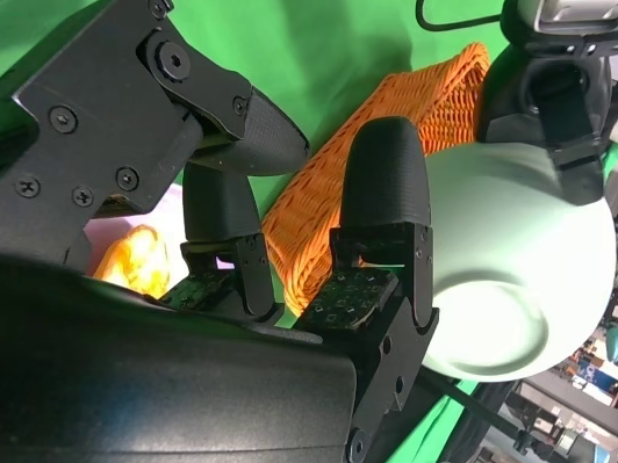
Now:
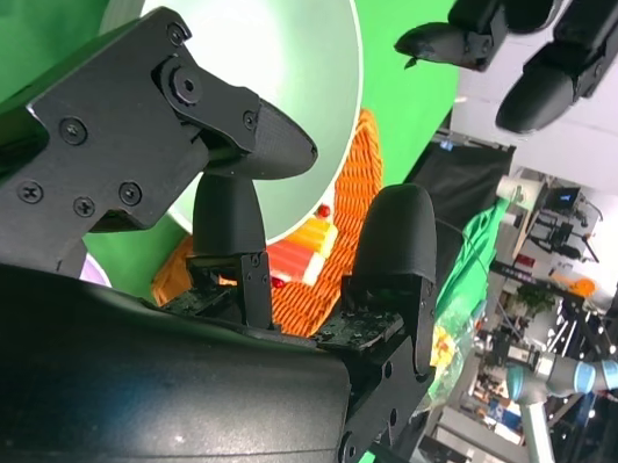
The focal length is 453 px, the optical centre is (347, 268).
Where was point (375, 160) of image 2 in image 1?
hidden
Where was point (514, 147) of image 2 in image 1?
out of view
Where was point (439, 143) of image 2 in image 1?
hidden
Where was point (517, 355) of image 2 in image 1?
out of view
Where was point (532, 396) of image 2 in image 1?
out of view
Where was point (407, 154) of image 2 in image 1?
hidden
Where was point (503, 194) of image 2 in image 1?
out of view
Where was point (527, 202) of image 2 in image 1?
out of view
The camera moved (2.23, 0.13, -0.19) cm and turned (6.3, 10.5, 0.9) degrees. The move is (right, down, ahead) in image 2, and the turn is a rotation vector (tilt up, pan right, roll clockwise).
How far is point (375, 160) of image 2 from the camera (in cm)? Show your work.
Same point in image 1: hidden, so can't triangulate
Depth by eye ≈ 51.3 cm
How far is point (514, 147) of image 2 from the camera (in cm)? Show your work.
Same point in image 1: out of view, so can't triangulate
Depth by eye ≈ 126.7 cm
